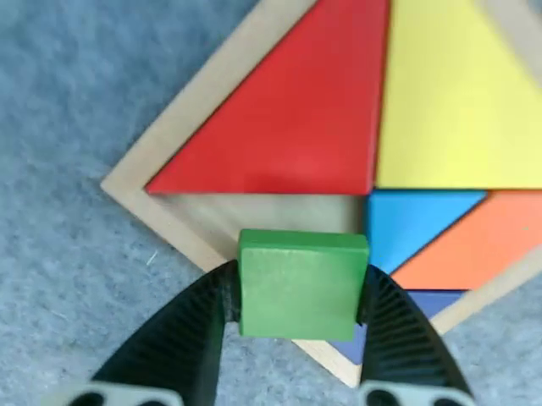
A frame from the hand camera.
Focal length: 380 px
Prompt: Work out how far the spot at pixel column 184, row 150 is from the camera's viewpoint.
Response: Around 11.4 cm.

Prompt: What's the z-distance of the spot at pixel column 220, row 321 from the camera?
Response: Around 10.4 cm.

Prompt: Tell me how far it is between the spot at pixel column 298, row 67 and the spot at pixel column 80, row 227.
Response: Around 9.1 cm.

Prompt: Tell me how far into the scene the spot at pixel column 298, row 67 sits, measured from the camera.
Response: Around 10.1 cm.

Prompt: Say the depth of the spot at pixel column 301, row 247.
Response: Around 10.5 cm.

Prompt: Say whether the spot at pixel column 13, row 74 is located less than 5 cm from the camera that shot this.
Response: No.

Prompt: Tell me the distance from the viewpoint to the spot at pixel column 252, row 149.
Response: Around 11.3 cm.

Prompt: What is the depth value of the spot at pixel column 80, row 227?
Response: Around 13.2 cm.

